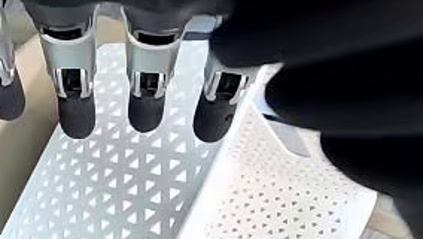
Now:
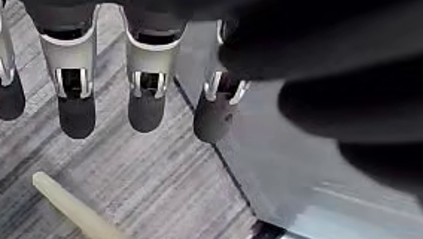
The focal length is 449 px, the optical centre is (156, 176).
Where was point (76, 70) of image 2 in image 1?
on the gripper
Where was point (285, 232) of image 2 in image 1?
hidden
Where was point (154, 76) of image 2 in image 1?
on the gripper
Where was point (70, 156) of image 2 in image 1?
out of view
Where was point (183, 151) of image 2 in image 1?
out of view
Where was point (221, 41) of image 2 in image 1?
on the gripper
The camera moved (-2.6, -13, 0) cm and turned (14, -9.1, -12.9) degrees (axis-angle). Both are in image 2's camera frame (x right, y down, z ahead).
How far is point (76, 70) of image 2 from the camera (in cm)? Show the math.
Same point in image 1: it moves with the camera, so can't triangulate
Estimated depth ≈ 15.5 cm
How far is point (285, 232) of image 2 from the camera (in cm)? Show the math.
Same point in image 1: hidden, so can't triangulate
Estimated depth ≈ 88.8 cm
